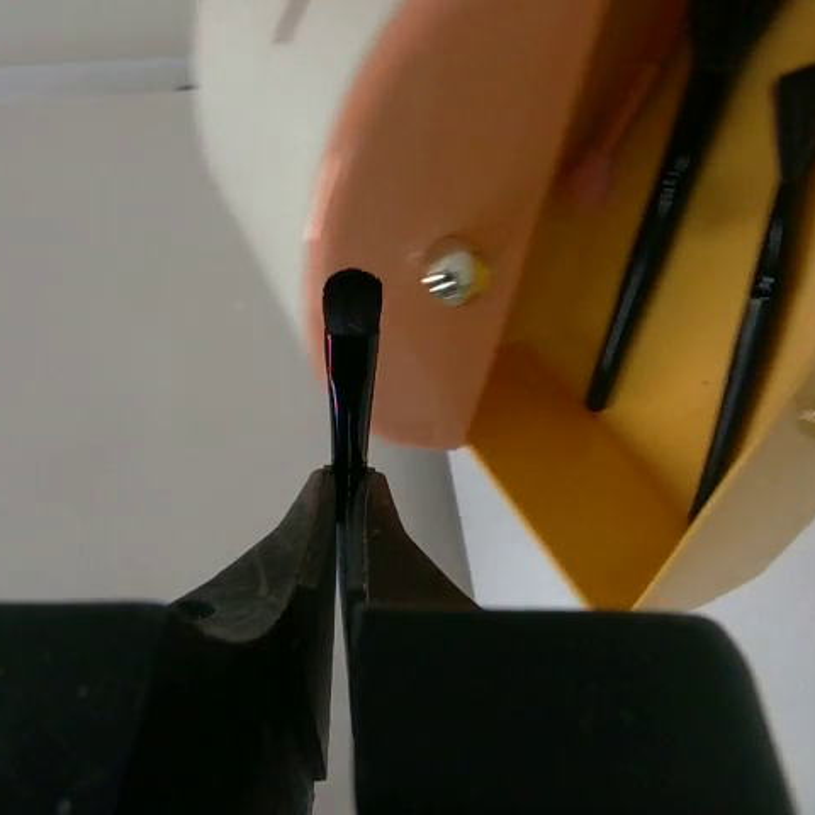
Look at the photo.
Input: How wide should I open the fingers to get around the silver knob, in m? Just the number.
Output: 0.020
Input: Tell me how far into the scene the silver knob sits, measured from the camera. (Unit: m) Just the number.
Output: 0.230
Input: Can you tell me whether the thin black brush or the yellow drawer is closer to the camera?
Output: thin black brush
